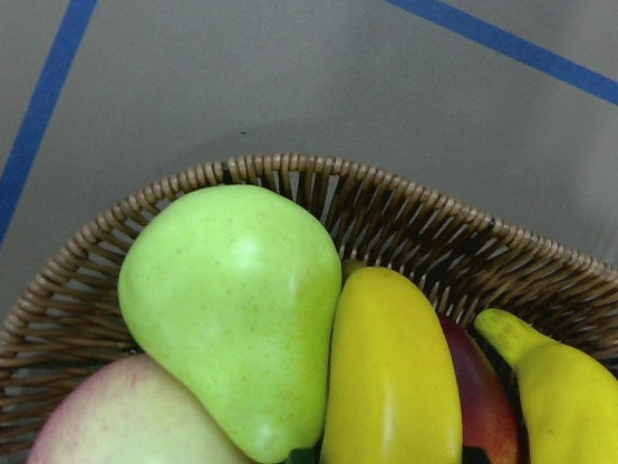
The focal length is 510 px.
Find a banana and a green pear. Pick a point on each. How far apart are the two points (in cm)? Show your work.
Banana: pixel (582, 419), depth ≈ 17.1 cm
Green pear: pixel (231, 277), depth ≈ 15.4 cm
Offset across the image ≈ 12.4 cm
Depth offset = 17.1 - 15.4 = 1.7 cm
Straight-line distance = sqrt(offset across the image^2 + depth offset^2) = sqrt(12.4^2 + 1.7^2) = 12.5 cm
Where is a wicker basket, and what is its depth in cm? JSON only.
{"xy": [471, 260], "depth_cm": 21.6}
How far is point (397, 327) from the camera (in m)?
0.15
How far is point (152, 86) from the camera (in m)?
0.22
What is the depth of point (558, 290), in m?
0.22
